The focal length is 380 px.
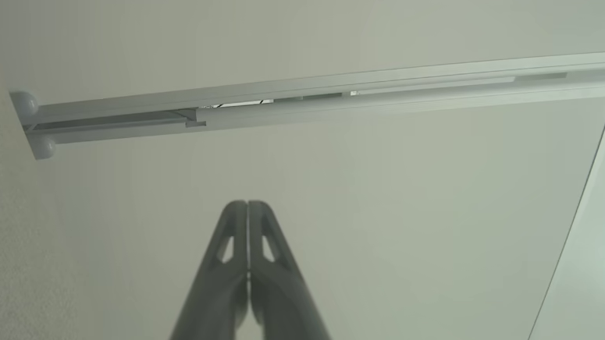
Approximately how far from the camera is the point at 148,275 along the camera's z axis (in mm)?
732

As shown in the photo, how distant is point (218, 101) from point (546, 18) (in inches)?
20.79

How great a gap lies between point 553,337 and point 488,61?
0.795m

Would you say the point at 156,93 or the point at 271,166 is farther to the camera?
the point at 271,166

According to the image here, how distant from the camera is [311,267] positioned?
0.796 metres

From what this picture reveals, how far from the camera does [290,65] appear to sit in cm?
61.3

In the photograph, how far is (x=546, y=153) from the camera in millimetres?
775

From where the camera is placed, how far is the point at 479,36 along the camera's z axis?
63.9cm

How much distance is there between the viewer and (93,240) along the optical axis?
2.224ft

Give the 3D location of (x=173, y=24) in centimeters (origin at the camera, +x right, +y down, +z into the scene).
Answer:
(-18.9, -21.3, 54.9)

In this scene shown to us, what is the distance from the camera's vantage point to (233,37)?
575 mm

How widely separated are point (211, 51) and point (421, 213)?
0.501 metres

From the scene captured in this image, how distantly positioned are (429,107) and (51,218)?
0.573 metres

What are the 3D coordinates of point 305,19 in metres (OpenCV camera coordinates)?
(0.002, -0.223, 0.585)

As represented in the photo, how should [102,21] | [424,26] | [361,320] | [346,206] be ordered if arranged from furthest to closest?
1. [361,320]
2. [346,206]
3. [424,26]
4. [102,21]

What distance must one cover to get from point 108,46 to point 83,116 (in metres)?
0.124

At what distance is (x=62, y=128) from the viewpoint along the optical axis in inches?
23.22

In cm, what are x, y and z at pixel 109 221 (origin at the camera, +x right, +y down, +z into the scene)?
(-35.7, 9.5, 66.9)

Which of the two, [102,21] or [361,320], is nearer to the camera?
[102,21]

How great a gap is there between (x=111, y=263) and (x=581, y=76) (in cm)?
89.5

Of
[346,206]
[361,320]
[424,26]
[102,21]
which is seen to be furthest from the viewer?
[361,320]

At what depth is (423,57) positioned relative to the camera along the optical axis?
64.1 centimetres

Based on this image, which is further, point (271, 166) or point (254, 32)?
point (271, 166)
